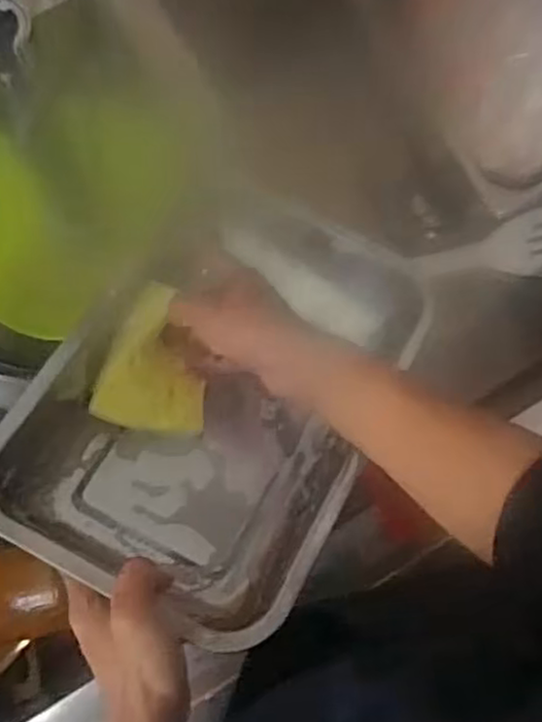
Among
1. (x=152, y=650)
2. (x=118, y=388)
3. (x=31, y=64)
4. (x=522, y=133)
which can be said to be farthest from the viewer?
(x=522, y=133)

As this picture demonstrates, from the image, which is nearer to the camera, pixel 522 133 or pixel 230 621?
pixel 230 621

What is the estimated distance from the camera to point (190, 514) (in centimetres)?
51.1

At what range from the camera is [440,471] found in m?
0.392

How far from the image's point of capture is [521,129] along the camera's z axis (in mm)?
779

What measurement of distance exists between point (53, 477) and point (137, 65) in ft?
1.361

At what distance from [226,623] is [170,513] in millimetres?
93

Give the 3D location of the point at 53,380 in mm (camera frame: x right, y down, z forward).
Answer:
(-143, 14, 479)

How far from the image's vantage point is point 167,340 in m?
0.544

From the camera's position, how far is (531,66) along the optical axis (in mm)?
766

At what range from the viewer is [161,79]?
713 mm

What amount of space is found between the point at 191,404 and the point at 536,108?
53.5 cm

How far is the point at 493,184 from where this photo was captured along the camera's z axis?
0.801m

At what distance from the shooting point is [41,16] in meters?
0.659

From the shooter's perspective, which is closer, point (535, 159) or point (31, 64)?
point (31, 64)

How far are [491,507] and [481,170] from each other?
538 millimetres

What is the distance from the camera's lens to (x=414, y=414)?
404 mm

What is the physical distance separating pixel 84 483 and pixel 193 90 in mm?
417

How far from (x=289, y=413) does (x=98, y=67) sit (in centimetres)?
39.2

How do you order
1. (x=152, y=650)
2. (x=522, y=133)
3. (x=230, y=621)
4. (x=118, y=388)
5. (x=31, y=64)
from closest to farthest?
(x=152, y=650) → (x=230, y=621) → (x=118, y=388) → (x=31, y=64) → (x=522, y=133)

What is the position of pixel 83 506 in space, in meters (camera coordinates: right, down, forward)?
(-0.131, 0.103, 0.501)

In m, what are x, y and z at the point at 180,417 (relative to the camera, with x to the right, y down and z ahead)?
(-0.065, 0.041, 0.514)

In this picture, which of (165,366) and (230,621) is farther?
(165,366)
